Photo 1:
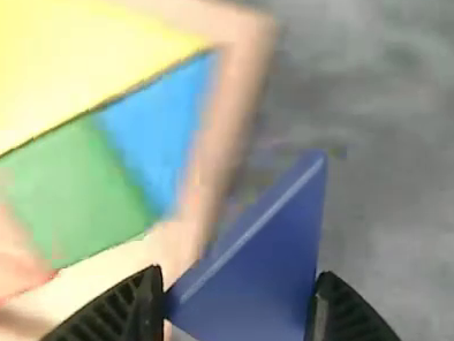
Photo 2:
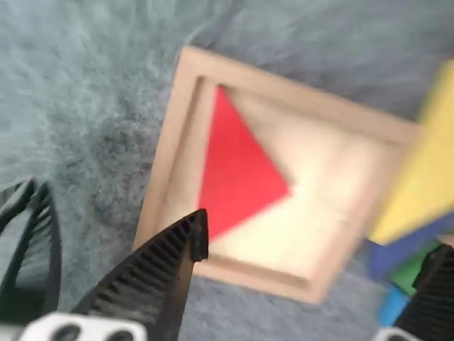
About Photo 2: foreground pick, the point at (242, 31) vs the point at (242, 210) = point at (242, 31)
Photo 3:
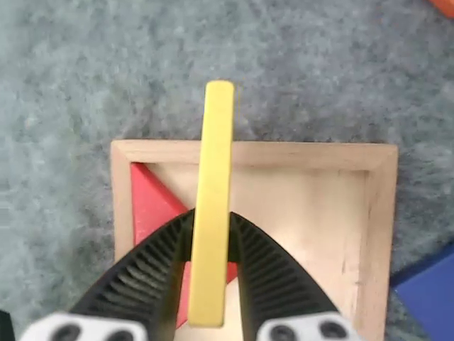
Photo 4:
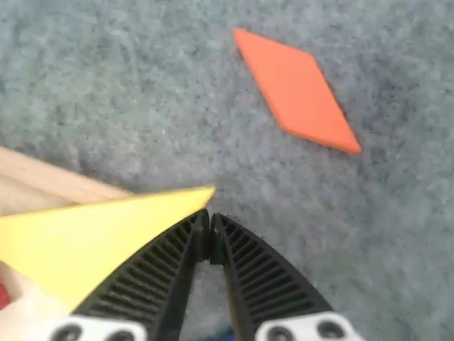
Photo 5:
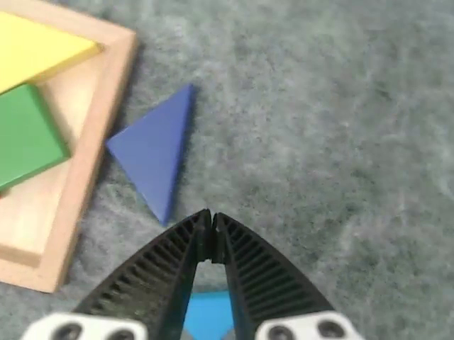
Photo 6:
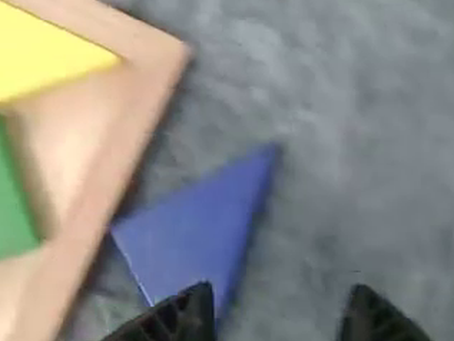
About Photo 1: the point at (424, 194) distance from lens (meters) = 0.157
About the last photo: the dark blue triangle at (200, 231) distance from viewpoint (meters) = 0.169
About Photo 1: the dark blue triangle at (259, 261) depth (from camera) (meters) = 0.114
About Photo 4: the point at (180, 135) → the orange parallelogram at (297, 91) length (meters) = 0.054
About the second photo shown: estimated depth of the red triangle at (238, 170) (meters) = 0.169
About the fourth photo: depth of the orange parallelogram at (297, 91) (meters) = 0.141
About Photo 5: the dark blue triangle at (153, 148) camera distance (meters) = 0.149
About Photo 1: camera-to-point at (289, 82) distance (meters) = 0.146
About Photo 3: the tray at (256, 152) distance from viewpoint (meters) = 0.138
